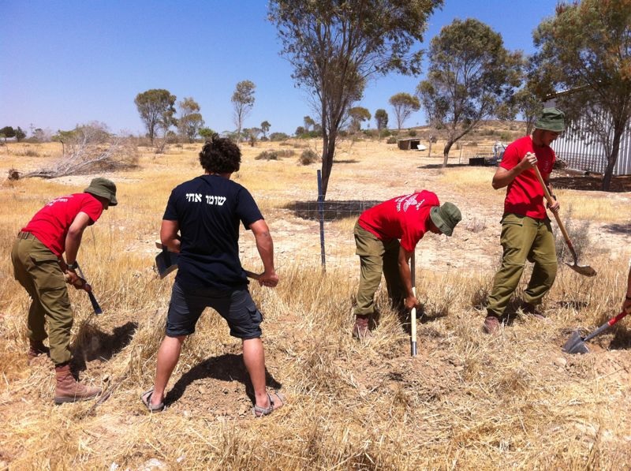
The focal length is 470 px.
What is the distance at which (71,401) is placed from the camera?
295cm

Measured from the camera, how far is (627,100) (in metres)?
14.8

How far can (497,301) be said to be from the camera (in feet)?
12.4

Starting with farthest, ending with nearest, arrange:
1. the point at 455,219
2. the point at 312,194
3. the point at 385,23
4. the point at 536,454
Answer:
the point at 312,194
the point at 385,23
the point at 455,219
the point at 536,454

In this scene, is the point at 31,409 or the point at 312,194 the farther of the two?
the point at 312,194

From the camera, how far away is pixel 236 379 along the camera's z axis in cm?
318

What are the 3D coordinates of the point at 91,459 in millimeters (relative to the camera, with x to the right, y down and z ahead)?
(-1151, 1149, 2432)

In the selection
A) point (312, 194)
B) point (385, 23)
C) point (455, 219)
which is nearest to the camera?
point (455, 219)

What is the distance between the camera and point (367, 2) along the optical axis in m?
10.7

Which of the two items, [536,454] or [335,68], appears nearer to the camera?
[536,454]

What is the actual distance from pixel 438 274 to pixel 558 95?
14130 millimetres

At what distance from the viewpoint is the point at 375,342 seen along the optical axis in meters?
3.60

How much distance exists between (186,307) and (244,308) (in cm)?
33

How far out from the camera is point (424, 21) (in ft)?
36.1

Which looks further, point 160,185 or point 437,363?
point 160,185

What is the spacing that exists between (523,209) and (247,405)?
2.57 metres

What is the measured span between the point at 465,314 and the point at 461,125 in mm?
25645

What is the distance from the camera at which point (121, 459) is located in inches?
96.1

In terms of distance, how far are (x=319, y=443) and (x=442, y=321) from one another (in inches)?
75.6

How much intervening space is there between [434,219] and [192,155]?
29875 millimetres

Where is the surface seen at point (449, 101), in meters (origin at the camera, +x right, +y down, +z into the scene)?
(7.14, -7.16, 25.31)

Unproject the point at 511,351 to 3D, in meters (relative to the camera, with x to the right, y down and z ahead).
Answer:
(1.46, 0.86, 3.53)

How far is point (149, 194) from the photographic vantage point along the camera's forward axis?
13875 millimetres
